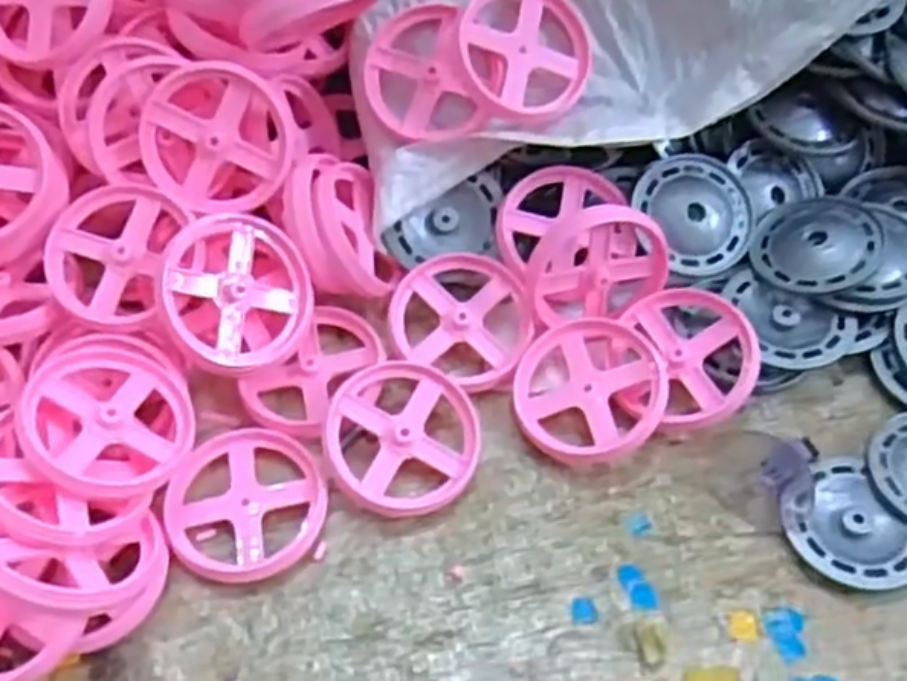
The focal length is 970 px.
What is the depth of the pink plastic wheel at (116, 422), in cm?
37.7
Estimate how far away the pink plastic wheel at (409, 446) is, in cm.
40.0
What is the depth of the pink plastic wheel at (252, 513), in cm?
39.2
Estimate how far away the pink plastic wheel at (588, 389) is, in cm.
41.2
